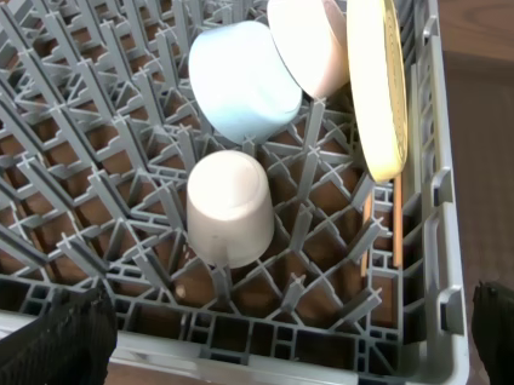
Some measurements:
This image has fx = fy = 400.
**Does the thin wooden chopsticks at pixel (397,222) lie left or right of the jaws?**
right

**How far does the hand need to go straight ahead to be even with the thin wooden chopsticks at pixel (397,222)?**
243 mm

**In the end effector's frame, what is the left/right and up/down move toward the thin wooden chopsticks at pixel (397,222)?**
right by 104 mm / down by 138 mm

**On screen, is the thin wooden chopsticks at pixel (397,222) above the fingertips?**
yes

